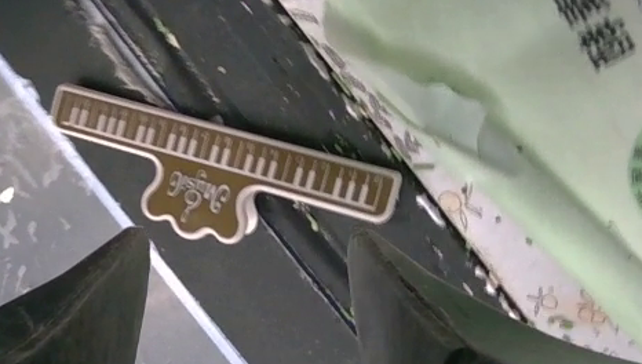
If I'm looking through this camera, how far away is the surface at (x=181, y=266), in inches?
approximately 10.7 inches

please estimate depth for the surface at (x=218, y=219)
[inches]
approximately 9.3 inches

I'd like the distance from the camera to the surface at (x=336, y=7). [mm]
approximately 185 millimeters

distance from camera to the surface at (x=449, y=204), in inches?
approximately 9.0 inches

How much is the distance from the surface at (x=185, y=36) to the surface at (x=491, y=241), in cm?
approximately 14.1 centimeters

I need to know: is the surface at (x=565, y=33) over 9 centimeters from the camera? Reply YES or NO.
YES

